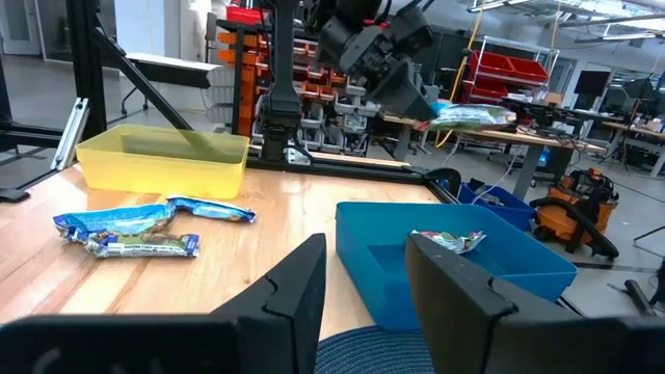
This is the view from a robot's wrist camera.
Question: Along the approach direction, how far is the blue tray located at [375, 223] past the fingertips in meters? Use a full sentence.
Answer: Moving straight along its axis, the tool tip reaches the level of the blue tray located at [375, 223] after 0.357 m.

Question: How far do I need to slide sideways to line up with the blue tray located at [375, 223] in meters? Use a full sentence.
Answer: The lateral move that lines the hand up with the blue tray located at [375, 223] is 0.048 m to the right.

